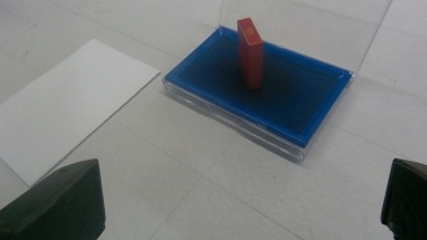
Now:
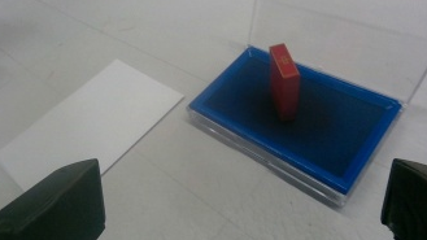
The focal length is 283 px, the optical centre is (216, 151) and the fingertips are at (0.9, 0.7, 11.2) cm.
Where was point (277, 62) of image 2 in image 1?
[243, 33]
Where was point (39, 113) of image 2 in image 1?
[15, 89]
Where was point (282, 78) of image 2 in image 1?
[248, 46]
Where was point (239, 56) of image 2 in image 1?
[210, 35]
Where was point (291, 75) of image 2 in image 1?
[256, 43]
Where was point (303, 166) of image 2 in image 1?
[268, 126]
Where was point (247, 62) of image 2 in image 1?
[218, 40]
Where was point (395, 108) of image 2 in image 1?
[346, 77]
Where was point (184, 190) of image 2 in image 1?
[161, 152]
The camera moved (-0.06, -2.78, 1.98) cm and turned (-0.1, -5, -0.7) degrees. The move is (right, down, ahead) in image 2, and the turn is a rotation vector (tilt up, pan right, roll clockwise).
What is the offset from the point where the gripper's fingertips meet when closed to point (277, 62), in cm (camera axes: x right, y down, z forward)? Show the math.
Same point in image 1: (243, 33)
Lens distortion: small
With the camera's turn undone = (243, 33) rotated by (0.1, 5, 0.7) degrees = (270, 31)
Shift in y = 31 - 62 = -31 px
Pixels from centre = 31 - 151 = -120 px
Depth = (focal length * move down - pixels from centre * move ahead) / shift = (283 * (-2.78) - (-120) * 1.98) / (-31) = (-786.74 - (-237.6)) / (-31) = -549.14 / (-31) = 17.7 cm
Right of the camera = (x - centre x) * depth / focal length = (277 - 216) * 17.7 / 283 = 3.8 cm
Down from the camera = (y - centre y) * depth / focal length = (62 - 151) * 17.7 / 283 = -5.6 cm
Offset = (right, down, depth) - fingertips = (3.8, -5.6, 17.7) - (0.9, 0.7, 11.2) = (2.9, -6.3, 6.5) cm
If I closed now, would that point be between the fingertips? no
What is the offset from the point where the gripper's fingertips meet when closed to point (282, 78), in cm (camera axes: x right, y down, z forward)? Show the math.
Same point in image 1: (248, 46)
Lens distortion: small
With the camera's turn undone = (248, 46) rotated by (0.1, 5, 0.7) degrees = (275, 45)
Shift in y = 45 - 78 = -33 px
Pixels from centre = 45 - 151 = -106 px
Depth = (focal length * move down - pixels from centre * move ahead) / shift = (283 * (-2.78) - (-106) * 1.98) / (-33) = (-786.74 - (-209.88)) / (-33) = -576.86 / (-33) = 17.5 cm
Right of the camera = (x - centre x) * depth / focal length = (282 - 216) * 17.5 / 283 = 4.1 cm
Down from the camera = (y - centre y) * depth / focal length = (78 - 151) * 17.5 / 283 = -4.5 cm
Offset = (right, down, depth) - fingertips = (4.1, -4.5, 17.5) - (0.9, 0.7, 11.2) = (3.2, -5.2, 6.3) cm
If I closed now, would that point be between the fingertips? no
